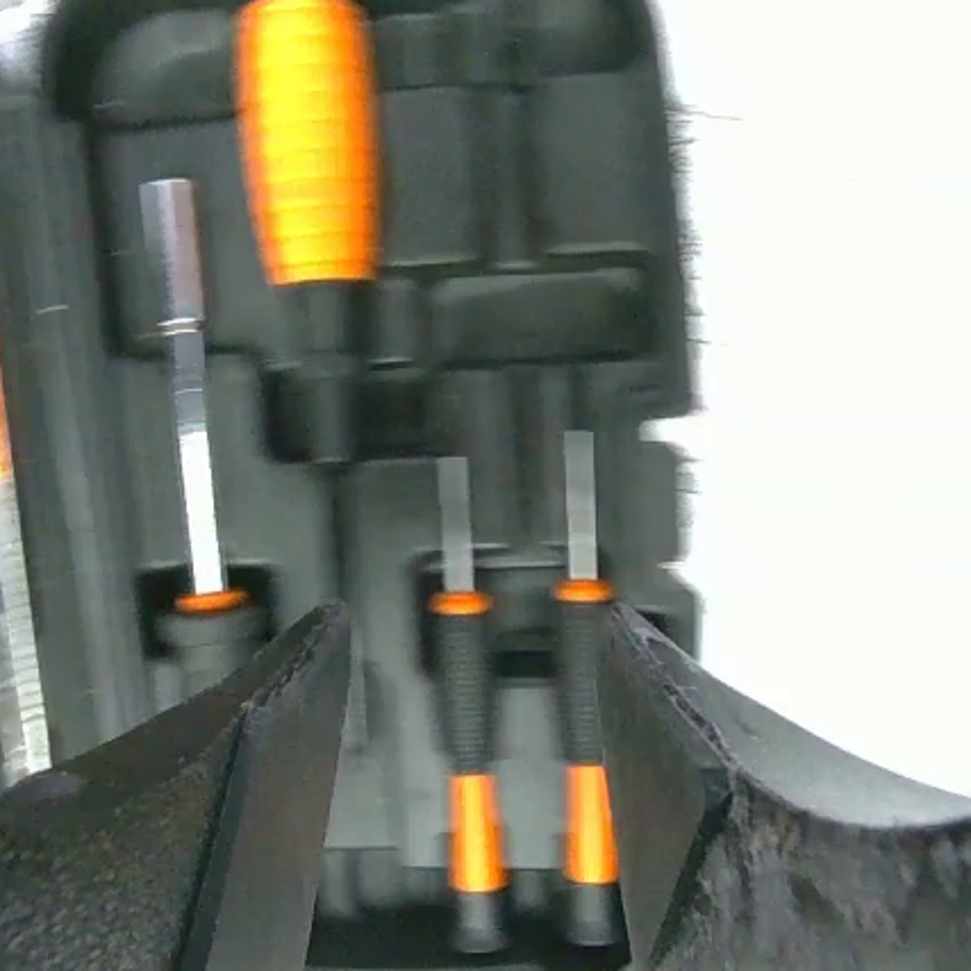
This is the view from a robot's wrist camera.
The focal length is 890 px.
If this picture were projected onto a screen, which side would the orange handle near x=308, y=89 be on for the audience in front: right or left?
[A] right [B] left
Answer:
[B]
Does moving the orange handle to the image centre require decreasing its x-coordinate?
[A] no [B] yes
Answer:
[A]
